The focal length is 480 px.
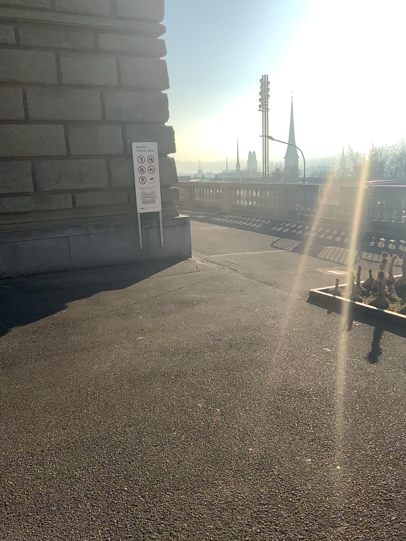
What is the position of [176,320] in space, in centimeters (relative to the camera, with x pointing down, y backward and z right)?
(51, -482, -26)

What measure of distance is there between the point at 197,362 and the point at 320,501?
1766 mm

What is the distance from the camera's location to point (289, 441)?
8.80 feet

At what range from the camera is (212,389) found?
336 cm

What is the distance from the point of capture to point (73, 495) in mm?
2288

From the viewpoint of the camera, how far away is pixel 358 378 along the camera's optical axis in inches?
136

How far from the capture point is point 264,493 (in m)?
2.25

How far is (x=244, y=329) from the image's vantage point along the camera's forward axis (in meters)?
4.56

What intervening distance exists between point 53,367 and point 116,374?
1.77ft

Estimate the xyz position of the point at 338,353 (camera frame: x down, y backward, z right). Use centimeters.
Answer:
(56, -322, 91)

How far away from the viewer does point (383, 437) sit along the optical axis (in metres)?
2.70

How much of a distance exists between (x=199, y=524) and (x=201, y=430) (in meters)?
0.78

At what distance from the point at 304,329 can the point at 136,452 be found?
2348 millimetres

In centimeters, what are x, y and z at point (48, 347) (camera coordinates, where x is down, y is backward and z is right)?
(68, -421, -136)

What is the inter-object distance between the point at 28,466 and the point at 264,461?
124 centimetres

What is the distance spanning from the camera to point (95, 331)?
15.0 feet

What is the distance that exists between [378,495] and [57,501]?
1.50 m

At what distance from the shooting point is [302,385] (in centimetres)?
337
